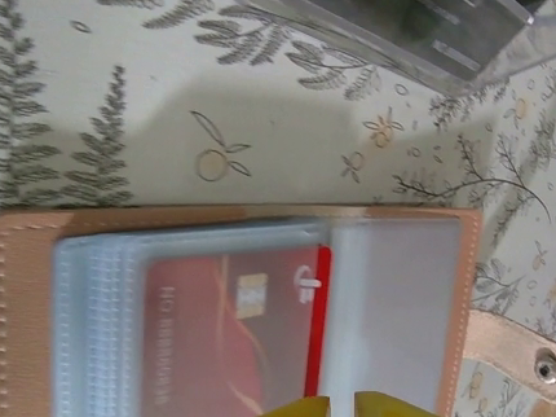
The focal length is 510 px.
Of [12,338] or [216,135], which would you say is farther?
[216,135]

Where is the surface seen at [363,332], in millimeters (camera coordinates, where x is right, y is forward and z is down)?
(28, 158, 40)

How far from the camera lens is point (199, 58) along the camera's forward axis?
123mm

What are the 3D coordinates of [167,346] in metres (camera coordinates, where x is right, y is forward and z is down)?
(-0.024, 0.113, 0.031)

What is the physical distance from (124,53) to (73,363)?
6.6cm

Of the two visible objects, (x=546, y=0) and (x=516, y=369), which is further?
(x=516, y=369)

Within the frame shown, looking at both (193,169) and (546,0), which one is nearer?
(193,169)

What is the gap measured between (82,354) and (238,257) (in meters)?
0.04

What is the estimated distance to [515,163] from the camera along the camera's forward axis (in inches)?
8.94

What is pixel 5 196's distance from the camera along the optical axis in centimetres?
10.3

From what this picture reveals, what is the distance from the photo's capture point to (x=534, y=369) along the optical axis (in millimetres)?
173

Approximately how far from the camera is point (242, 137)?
0.438 feet

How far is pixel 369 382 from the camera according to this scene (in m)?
0.16

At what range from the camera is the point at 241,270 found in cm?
12.2

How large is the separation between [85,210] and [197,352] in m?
0.04

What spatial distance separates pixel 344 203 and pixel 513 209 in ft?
0.39

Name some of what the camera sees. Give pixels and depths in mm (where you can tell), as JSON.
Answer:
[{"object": "card holder", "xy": [17, 337], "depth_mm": 103}, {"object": "red card", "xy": [219, 337], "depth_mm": 121}, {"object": "clear case", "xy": [435, 12]}]

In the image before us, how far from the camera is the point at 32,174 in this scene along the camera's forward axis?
105 mm
